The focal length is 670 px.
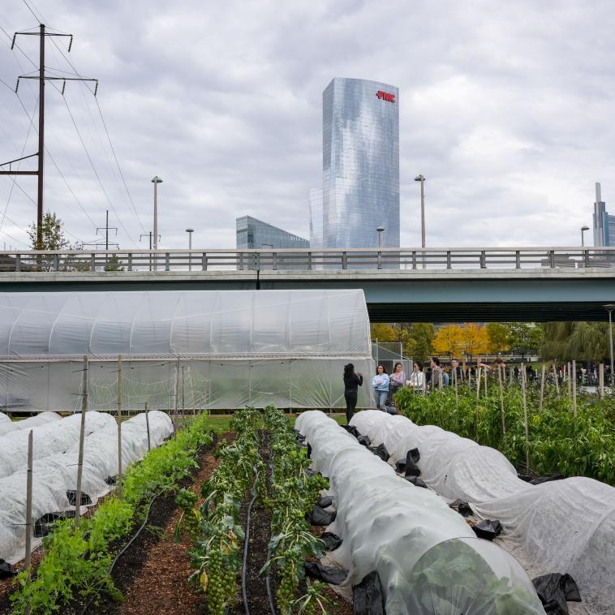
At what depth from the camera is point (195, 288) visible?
28266mm

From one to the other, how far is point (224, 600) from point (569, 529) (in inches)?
134

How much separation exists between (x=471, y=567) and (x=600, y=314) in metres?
34.7

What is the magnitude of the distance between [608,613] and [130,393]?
1725cm

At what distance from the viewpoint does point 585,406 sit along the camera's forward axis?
11914 millimetres

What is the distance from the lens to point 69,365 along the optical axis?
21422 mm

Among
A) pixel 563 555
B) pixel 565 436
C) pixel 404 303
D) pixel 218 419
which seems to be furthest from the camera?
pixel 404 303

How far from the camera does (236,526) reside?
6.25 meters

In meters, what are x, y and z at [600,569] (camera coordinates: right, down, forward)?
(2.60, 2.32, 5.94)

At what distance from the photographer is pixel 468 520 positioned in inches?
344

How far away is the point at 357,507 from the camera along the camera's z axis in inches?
272

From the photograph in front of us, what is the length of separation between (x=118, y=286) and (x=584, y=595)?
2466 cm

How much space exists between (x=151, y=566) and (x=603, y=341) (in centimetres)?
4093

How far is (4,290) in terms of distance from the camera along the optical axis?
2802cm

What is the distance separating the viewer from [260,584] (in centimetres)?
646

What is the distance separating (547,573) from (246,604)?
296cm

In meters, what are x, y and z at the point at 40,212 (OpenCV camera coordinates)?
(-12.40, -4.40, 31.23)

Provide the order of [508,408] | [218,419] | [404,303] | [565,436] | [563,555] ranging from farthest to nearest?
[404,303] > [218,419] > [508,408] > [565,436] > [563,555]

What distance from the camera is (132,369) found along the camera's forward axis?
21.4 m

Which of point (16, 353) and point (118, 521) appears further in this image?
point (16, 353)

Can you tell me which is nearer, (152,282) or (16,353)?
(16,353)

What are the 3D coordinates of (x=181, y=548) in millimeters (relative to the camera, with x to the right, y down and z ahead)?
(-1478, 2819, 7863)

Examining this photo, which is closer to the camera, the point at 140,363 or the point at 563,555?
the point at 563,555
